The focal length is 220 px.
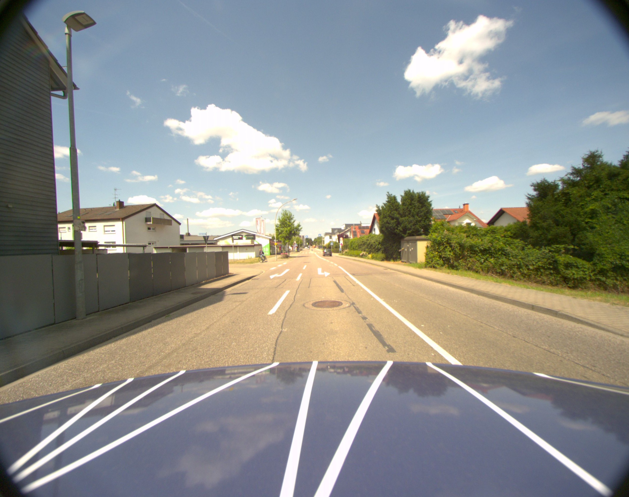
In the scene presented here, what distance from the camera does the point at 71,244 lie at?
4.76 meters

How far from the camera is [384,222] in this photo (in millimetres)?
19878

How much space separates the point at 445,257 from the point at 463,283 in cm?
455

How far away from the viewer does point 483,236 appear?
17581 millimetres

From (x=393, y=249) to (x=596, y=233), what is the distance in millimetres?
12034

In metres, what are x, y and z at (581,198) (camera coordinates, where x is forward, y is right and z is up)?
(12.77, 15.36, 3.01)

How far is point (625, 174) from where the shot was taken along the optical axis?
39.0 ft

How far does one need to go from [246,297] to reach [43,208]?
6.66 meters

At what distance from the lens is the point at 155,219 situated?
130 feet

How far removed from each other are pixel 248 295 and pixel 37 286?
16.8ft

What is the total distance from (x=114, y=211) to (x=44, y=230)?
44.4 metres

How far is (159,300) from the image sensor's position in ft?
24.1

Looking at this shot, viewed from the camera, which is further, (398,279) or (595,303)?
(398,279)

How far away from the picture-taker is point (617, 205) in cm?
1188

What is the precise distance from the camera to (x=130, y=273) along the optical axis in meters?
6.46

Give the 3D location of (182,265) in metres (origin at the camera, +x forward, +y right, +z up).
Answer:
(8.92, -5.37, -0.58)

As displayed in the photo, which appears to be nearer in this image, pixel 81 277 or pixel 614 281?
pixel 81 277

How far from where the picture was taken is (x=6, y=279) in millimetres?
3878

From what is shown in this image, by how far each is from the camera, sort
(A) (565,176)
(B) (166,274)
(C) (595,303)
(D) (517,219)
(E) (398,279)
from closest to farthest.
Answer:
1. (C) (595,303)
2. (B) (166,274)
3. (E) (398,279)
4. (A) (565,176)
5. (D) (517,219)

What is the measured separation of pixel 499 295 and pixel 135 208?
51.8 m

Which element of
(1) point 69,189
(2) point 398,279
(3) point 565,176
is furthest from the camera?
(3) point 565,176

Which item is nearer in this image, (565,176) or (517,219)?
(565,176)

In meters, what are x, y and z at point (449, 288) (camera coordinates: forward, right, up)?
(8.45, 5.11, -1.44)
